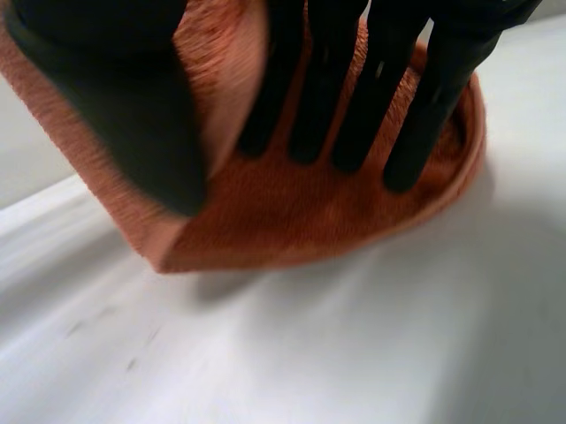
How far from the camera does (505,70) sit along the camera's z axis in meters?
0.318

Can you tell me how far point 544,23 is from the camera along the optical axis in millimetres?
463

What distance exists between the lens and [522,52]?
1.163ft

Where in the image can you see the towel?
[309, 213]
